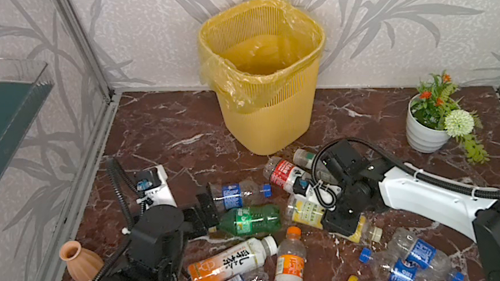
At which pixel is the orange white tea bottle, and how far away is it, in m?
(205, 273), 0.834 m
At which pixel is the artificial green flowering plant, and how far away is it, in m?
(436, 104), 0.991 m
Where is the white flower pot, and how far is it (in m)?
(426, 139), 1.024 m
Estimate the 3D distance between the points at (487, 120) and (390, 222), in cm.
44.6
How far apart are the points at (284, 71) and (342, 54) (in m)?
0.380
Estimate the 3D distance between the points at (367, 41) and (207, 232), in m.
0.709
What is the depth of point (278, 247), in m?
0.887
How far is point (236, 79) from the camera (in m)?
0.850
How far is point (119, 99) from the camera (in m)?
1.226
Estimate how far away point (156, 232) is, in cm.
55.6
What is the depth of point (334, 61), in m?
1.202
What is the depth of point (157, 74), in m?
1.237
